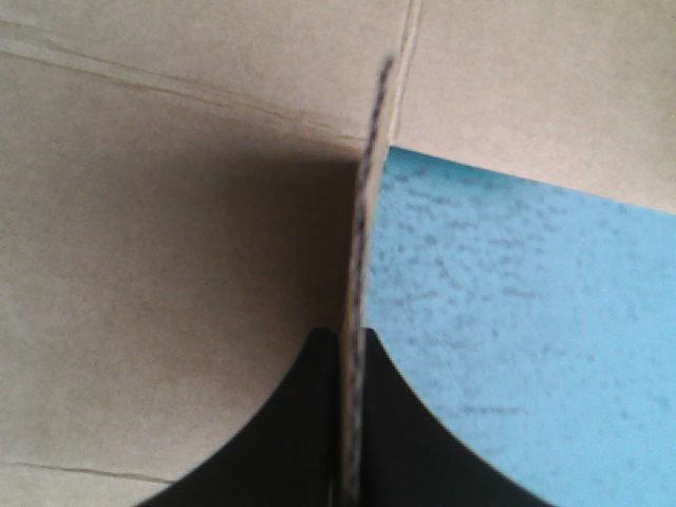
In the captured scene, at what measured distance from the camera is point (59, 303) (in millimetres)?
166

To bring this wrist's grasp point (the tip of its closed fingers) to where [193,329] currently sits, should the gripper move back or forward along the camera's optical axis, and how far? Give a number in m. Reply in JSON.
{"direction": "forward", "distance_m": 0.054}

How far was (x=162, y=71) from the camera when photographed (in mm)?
161

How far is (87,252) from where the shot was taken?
164 millimetres

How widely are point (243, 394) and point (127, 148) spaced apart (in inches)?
3.62

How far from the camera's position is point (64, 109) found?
156 mm

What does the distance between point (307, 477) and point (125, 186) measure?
125 millimetres

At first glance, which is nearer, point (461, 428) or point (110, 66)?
point (110, 66)

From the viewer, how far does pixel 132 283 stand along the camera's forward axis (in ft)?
0.55

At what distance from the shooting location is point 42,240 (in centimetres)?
16.1

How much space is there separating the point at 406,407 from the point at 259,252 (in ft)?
0.34

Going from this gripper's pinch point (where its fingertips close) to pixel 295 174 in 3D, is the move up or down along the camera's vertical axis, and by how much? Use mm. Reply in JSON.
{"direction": "up", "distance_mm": 51}

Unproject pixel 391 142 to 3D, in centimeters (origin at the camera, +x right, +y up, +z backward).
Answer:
(1.9, 3.0, -18.1)

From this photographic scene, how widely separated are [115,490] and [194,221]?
9.7 cm

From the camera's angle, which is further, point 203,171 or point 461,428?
point 461,428

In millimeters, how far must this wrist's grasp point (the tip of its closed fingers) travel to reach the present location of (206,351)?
73

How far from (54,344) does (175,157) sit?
7.0 cm

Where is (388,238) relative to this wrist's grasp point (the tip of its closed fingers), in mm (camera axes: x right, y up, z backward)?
(17, 29, -65)

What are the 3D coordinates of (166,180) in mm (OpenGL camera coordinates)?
(-54, 16, -167)

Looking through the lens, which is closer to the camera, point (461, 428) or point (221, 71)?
point (221, 71)

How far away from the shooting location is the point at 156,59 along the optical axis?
6.31 inches

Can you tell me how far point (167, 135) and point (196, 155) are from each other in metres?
0.01

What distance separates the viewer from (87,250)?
0.538ft

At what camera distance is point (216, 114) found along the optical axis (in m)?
0.17

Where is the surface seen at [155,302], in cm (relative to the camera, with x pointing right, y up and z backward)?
(-5.9, -2.4, -17.2)
